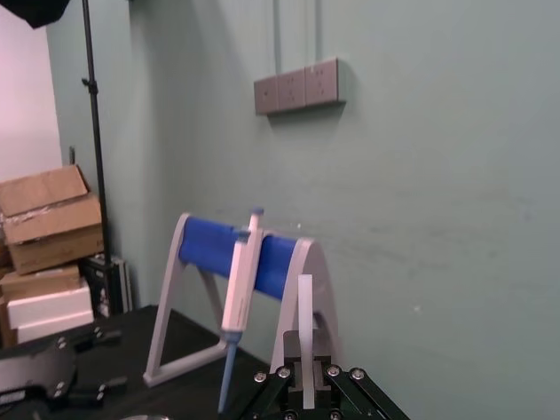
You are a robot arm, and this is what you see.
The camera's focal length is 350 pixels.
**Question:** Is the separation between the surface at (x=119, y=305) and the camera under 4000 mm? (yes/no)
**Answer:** Yes.

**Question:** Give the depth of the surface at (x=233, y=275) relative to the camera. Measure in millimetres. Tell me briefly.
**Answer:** Close to 405 mm.

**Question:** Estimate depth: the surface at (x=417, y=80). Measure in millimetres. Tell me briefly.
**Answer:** It's 653 mm away.

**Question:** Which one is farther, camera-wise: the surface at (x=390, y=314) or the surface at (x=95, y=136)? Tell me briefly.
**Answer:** That would be the surface at (x=95, y=136).

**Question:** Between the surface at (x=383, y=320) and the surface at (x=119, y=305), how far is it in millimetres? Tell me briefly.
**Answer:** About 1362 mm.

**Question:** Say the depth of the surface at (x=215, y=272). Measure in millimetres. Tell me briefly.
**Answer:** The camera is 493 mm from the surface at (x=215, y=272).

